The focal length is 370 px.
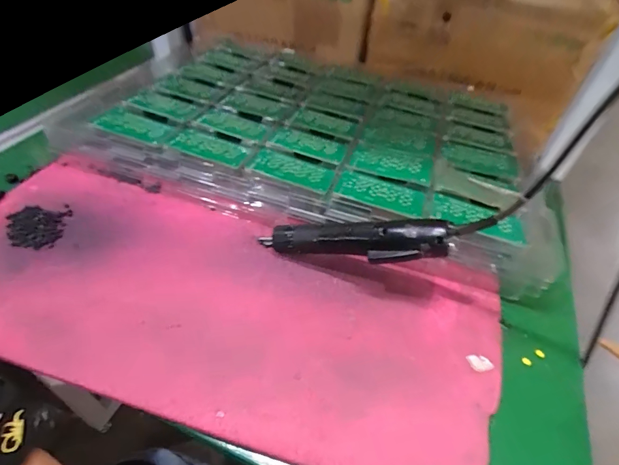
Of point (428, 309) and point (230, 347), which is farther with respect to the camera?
point (428, 309)

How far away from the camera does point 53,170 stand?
538mm

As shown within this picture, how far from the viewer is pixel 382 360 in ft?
1.189

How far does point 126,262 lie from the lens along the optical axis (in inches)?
17.47

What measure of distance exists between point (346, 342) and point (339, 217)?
144mm

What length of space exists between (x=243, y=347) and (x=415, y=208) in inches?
9.96

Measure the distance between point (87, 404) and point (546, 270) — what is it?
102.2 cm

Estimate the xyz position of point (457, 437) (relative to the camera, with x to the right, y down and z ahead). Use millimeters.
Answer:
(126, 174, 317)

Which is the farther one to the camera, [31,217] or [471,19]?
[471,19]

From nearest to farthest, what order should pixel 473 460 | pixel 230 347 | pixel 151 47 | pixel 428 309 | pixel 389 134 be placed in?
pixel 473 460 → pixel 230 347 → pixel 428 309 → pixel 389 134 → pixel 151 47

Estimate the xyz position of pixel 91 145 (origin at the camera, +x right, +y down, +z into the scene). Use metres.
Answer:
(-0.311, -0.124, 0.530)

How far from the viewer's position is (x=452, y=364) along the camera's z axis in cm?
36.3

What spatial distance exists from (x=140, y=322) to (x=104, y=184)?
241mm

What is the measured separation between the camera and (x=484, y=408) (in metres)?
0.337

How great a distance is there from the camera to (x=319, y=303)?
0.402 metres

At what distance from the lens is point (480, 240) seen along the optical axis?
0.414m

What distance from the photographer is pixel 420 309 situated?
40.5 cm

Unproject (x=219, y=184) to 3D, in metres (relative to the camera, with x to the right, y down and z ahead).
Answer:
(-0.117, -0.062, 0.481)

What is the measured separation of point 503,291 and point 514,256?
0.139 ft

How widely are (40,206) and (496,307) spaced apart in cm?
57.4

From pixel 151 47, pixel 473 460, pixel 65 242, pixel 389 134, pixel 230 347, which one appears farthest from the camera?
pixel 151 47

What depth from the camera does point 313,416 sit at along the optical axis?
0.327 meters

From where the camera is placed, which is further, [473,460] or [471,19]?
[471,19]
